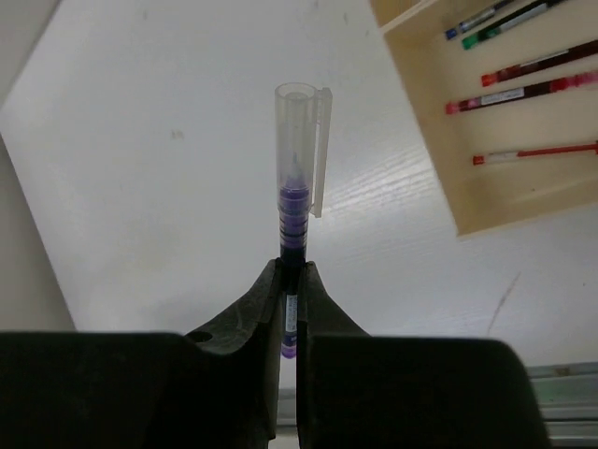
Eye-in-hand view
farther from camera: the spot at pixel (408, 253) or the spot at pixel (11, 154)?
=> The spot at pixel (11, 154).
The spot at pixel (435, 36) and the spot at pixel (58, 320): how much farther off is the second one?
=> 516 millimeters.
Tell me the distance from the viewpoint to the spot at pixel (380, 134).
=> 360 millimeters.
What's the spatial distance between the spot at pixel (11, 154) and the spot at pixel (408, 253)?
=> 904 millimeters.
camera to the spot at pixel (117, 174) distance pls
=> 612 millimeters.
